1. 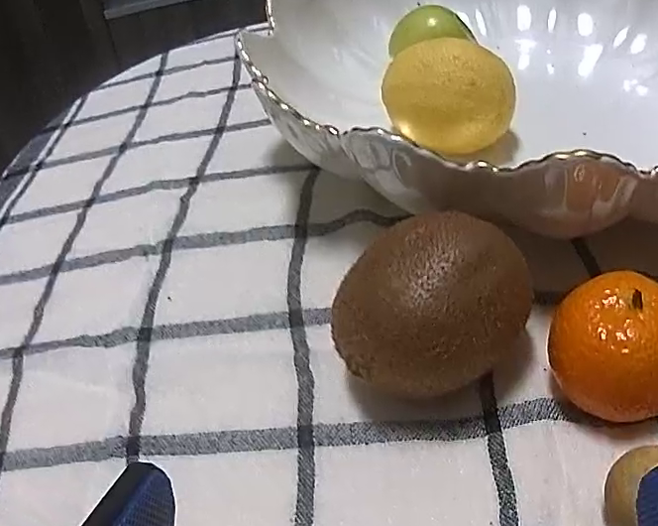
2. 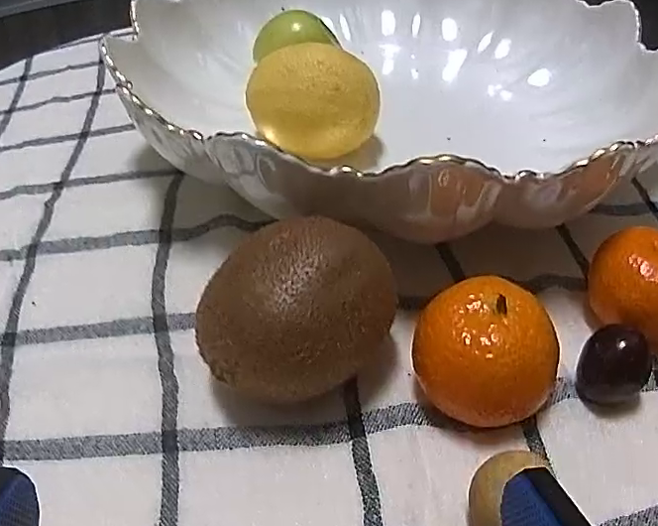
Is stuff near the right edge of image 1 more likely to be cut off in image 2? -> no
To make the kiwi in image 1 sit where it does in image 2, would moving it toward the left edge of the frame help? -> yes
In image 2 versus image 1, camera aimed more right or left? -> right
